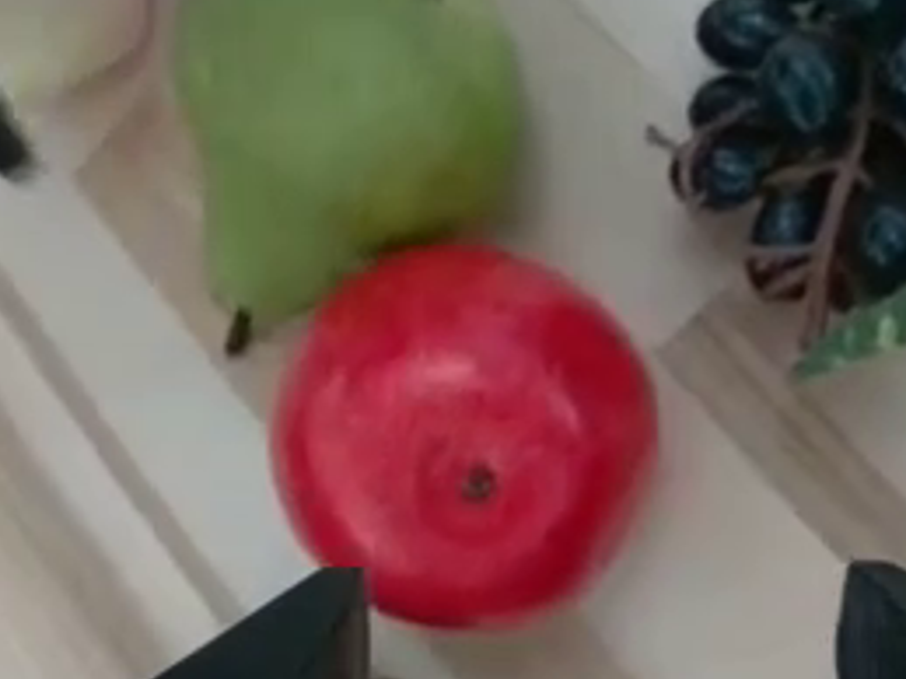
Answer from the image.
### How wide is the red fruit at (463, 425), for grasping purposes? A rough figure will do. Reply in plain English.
It measures about 7 centimetres.

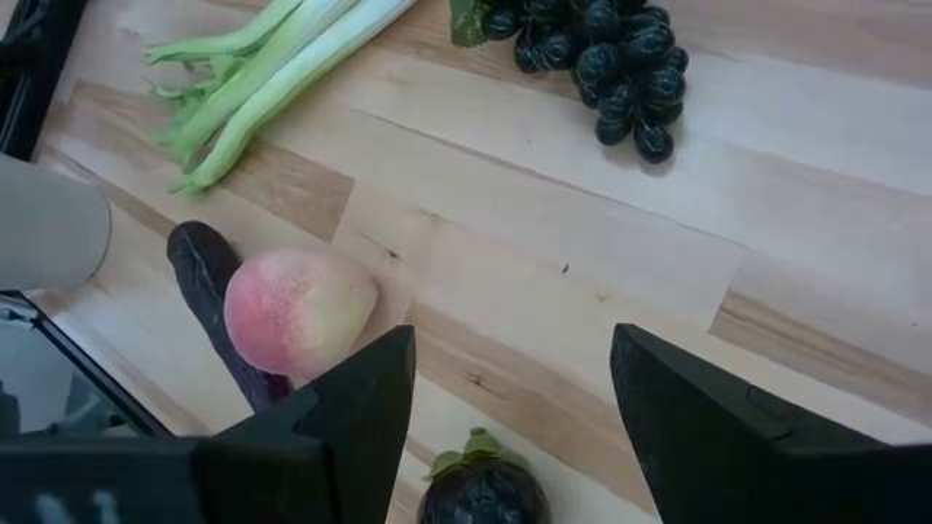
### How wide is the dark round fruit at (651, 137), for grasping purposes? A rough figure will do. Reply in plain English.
It measures about 2 centimetres.

